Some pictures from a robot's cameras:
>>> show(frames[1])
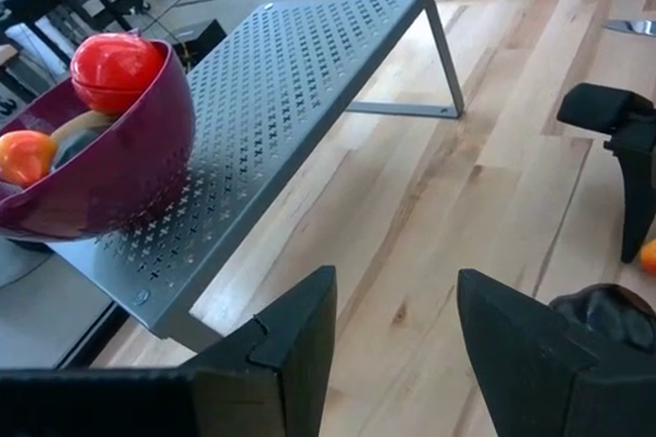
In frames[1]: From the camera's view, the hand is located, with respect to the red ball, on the right.
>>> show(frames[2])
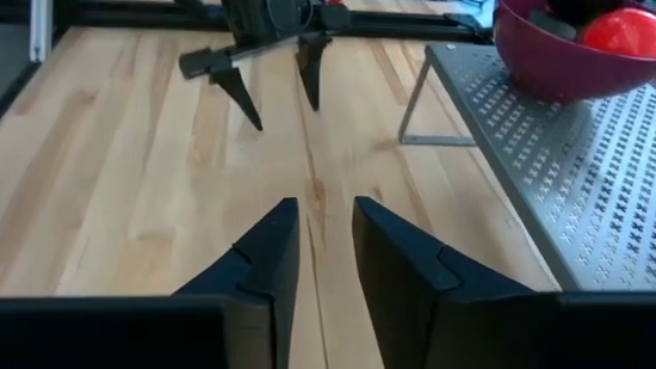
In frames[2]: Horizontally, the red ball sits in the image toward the right.
